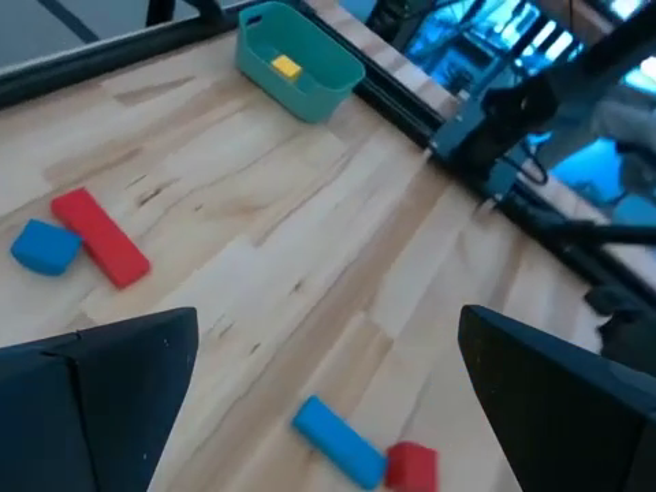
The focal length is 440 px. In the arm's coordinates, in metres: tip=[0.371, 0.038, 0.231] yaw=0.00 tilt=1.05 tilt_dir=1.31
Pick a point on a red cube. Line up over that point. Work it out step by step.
Red cube: at (403, 455)
Going straight down, the gripper lands at: (154, 483)
Offset right in the picture ≈ 0.175 m
Offset up in the picture ≈ 0.027 m
Picture right, in the arm's axes = (cos(yaw), sin(yaw)) = (cos(0.00), sin(0.00)) = (1.000, 0.000)
Picture up, in the arm's axes = (-sin(yaw), cos(yaw)) = (0.000, 1.000)
Move = offset right × picture right + offset up × picture up = 0.175 × (1.000, 0.000) + 0.027 × (0.000, 1.000) = (0.175, 0.027) m
Target = tip + move = (0.371, 0.038) + (0.175, 0.027) = (0.546, 0.065) m
Distance to move = √(0.175² + 0.027²) = 0.177 m
Lined up to begin with (within 0.02 m)? 0.177 ≥ 0.02, so no
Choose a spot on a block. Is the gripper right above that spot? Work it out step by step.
Block: at (319, 424)
Going straight down, the gripper lands at: (154, 483)
Offset right in the picture ≈ 0.110 m
Offset up in the picture ≈ 0.045 m
Picture right, in the arm's axes = (cos(yaw), sin(yaw)) = (cos(0.00), sin(0.00)) = (1.000, 0.000)
Picture up, in the arm's axes = (-sin(yaw), cos(yaw)) = (0.000, 1.000)
Move = offset right × picture right + offset up × picture up = 0.110 × (1.000, 0.000) + 0.045 × (0.000, 1.000) = (0.110, 0.045) m
Target = tip + move = (0.371, 0.038) + (0.110, 0.045) = (0.481, 0.083) m
Distance to move = √(0.110² + 0.045²) = 0.119 m
Lined up (within 0.02 m)? 0.119 ≥ 0.02, so no
